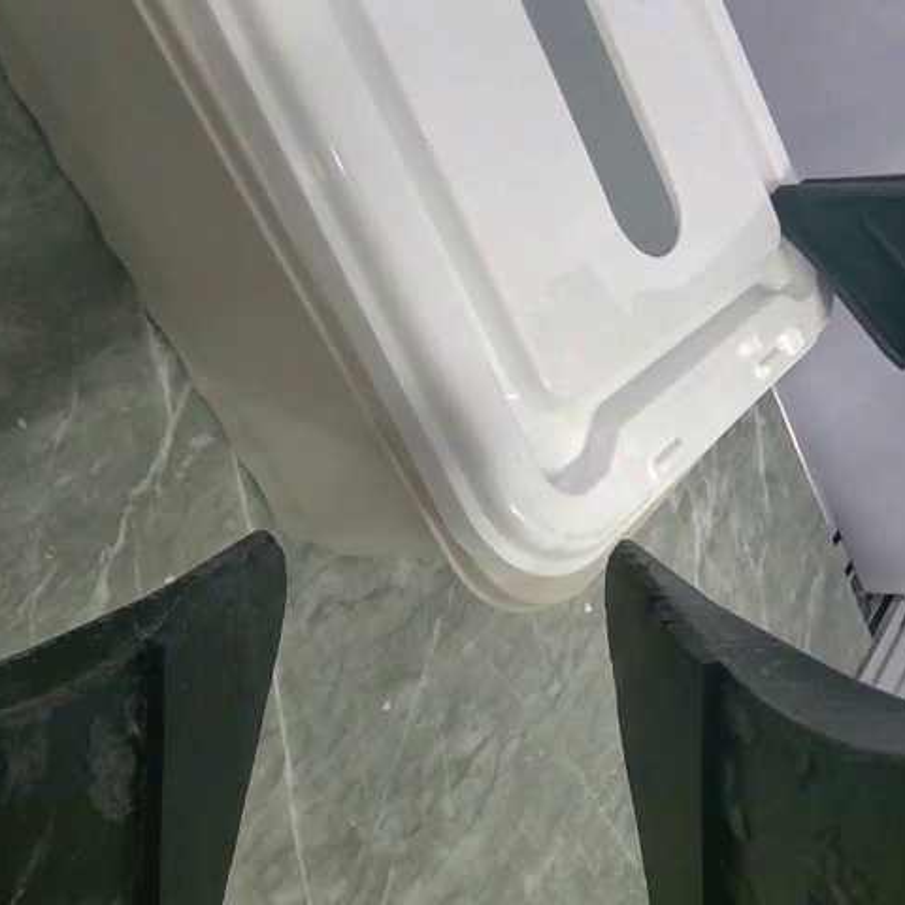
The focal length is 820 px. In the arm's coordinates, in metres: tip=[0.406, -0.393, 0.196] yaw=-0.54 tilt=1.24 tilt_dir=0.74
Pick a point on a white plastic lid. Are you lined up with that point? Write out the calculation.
White plastic lid: at (570, 315)
Going straight down, the gripper lands at: (126, 603)
Offset right in the image ≈ 0.063 m
Offset up in the image ≈ 0.074 m
Image right, in the arm's axes = (cos(yaw), sin(yaw)) = (cos(-0.54), sin(-0.54)) = (0.858, -0.514)
Image up, in the arm's axes = (-sin(yaw), cos(yaw)) = (0.514, 0.858)
Move = offset right · image right + offset up · image up = 0.063 · (0.858, -0.514) + 0.074 · (0.514, 0.858) = (0.092, 0.031) m
Target = tip + move = (0.406, -0.393) + (0.092, 0.031) = (0.498, -0.362) m
Length of the move = √(0.092² + 0.031²) = 0.097 m
Lined up (within 0.02 m)? 0.097 ≥ 0.02, so no
